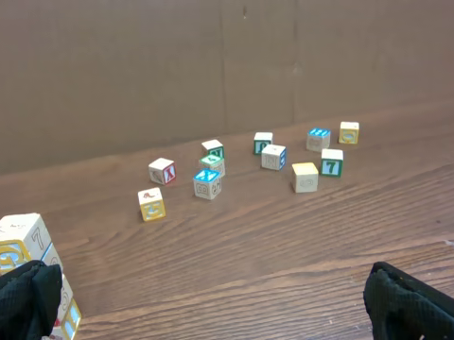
[request] Which is nearer the gripper: the butterfly cube at [273, 151], or the yellow cube at [149, 196]?
[reply] the yellow cube
